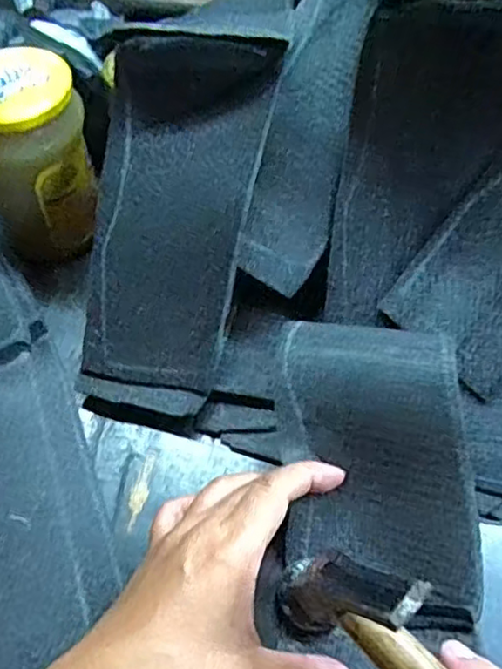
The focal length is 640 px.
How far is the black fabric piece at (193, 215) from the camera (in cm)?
37.3
